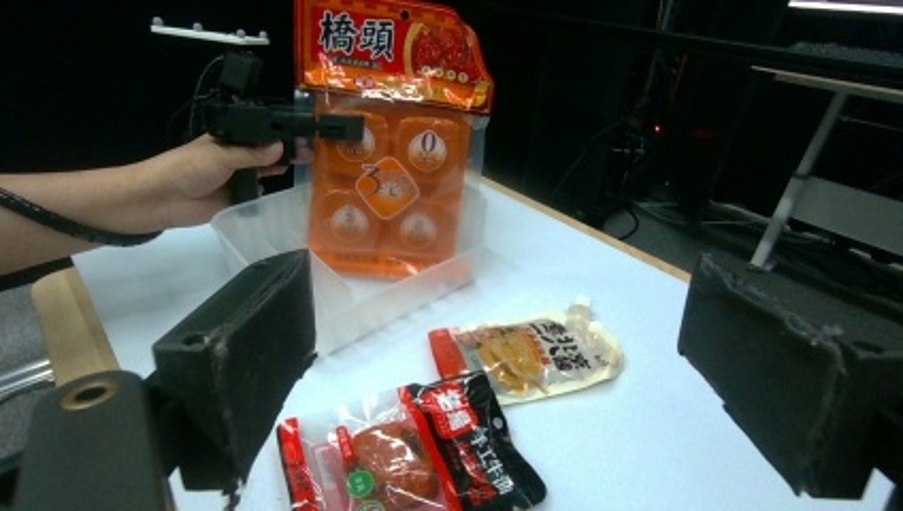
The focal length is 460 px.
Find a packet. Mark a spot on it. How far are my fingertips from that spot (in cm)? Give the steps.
Where the fingertips would meet: pixel (487, 282), depth ≈ 11.2 cm
Packet: pixel (409, 450), depth ≈ 30.2 cm
Ahead = object depth − fingertip depth = 30.2 − 11.2 = 19.0 cm
Right of the fingertips ≈ -3.5 cm
Down from the fingertips ≈ 12.2 cm
Straight-line distance = √(ahead² + right² + down²) = √(19.0² + (-3.5)² + 12.2²) = 22.8 cm
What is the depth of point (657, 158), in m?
2.027
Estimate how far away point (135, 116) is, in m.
1.075
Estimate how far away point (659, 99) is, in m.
1.988
